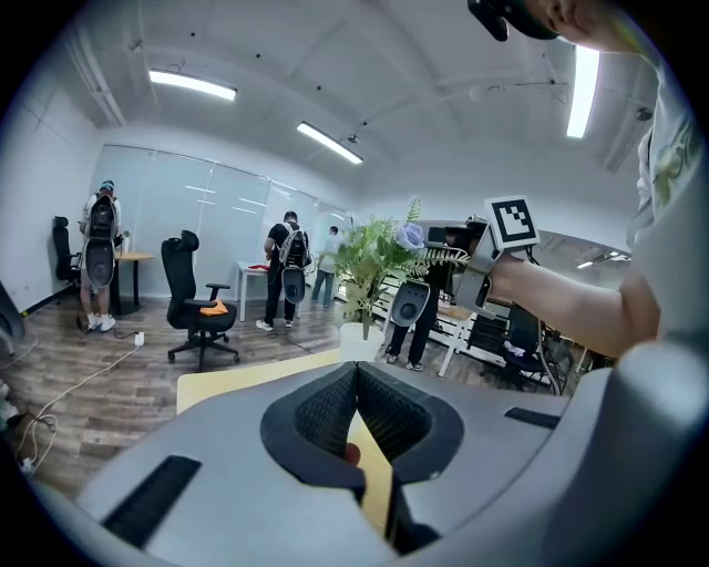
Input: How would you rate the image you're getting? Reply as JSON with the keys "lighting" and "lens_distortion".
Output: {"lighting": "bright, from ceiling lights", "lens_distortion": "strong fisheye with dark corners"}
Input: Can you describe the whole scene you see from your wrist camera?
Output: I'm looking over a gripper at a table in a bright office-like room with a wood-look floor, where a potted plant with green leaves and a flower stands just ahead. Several people are standing around the room, some wearing backpack-like gear, among black office chairs and desks. On the right, someone's arm is close by, with a device carrying a black and white square marker.
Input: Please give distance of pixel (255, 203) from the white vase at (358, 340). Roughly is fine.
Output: 3.7 metres.
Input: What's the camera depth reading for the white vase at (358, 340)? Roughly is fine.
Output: 0.3 metres.
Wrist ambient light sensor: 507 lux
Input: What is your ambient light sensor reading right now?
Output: 507 lux
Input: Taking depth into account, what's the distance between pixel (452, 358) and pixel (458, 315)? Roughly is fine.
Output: 1.0 metres.
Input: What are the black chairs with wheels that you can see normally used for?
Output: They are normally used for sitting at a desk.
